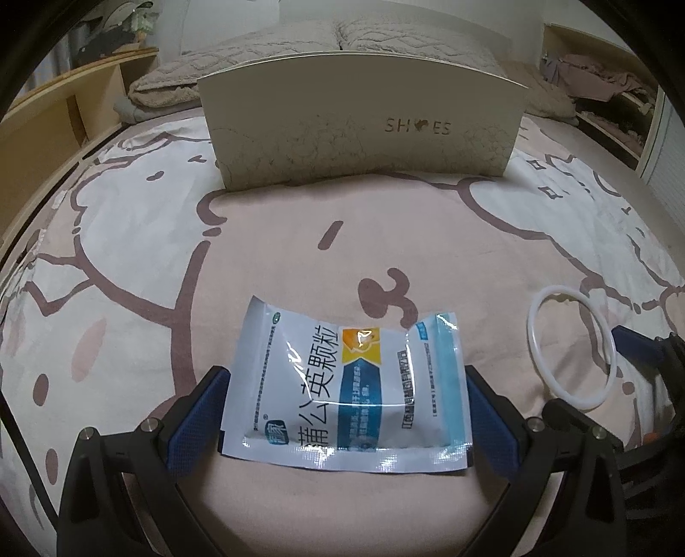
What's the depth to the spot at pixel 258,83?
143 mm
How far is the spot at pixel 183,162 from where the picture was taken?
268 mm
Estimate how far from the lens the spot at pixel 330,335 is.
106 mm
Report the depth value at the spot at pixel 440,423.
84 mm
